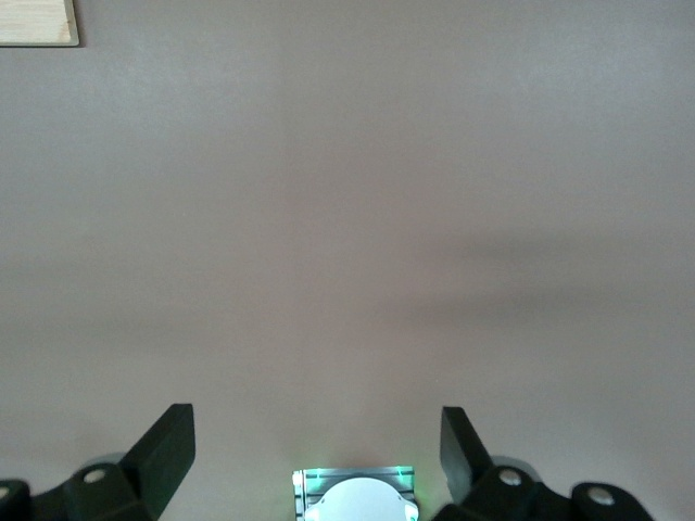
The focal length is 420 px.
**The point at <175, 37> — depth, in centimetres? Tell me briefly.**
The range from the camera to the point at <175, 37> is 49.6 centimetres.

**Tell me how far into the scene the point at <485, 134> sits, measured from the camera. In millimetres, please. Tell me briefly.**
The point at <485, 134> is at a depth of 539 millimetres.

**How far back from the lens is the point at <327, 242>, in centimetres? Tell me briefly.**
From the lens, the point at <327, 242> is about 57.3 centimetres away.

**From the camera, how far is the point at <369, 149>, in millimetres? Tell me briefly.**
The point at <369, 149> appears at a camera distance of 540 millimetres.

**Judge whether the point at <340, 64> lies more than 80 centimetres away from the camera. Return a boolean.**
False

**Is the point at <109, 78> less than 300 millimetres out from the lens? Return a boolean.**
False

